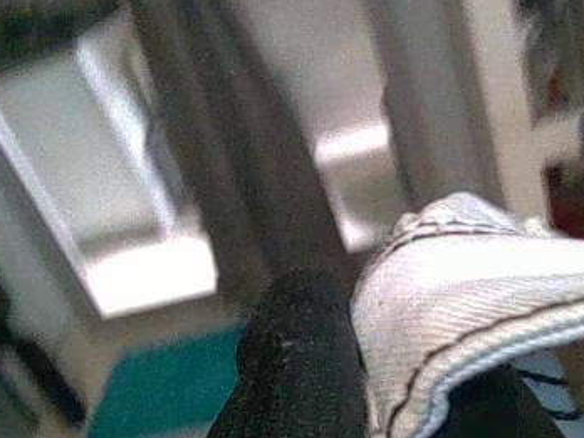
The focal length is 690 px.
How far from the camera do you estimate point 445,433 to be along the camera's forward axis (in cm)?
6.0

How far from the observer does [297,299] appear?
0.245 feet

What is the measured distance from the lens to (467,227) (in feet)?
0.305

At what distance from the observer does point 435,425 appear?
0.060 meters

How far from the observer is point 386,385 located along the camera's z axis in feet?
0.212

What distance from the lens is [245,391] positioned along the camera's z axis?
6.4 cm

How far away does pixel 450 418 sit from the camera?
6.1 cm
